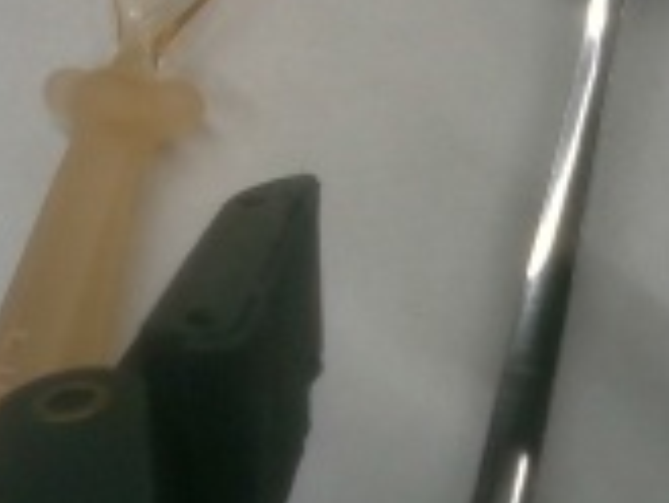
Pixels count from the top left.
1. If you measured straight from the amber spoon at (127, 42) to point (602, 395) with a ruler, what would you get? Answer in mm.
About 94 mm
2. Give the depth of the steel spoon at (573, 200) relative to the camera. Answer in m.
About 0.133 m
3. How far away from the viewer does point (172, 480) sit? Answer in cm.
About 7.3 cm
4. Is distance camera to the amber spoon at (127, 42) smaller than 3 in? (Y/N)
N
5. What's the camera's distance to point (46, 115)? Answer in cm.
About 15.5 cm
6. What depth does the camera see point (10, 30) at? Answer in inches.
About 6.3 in
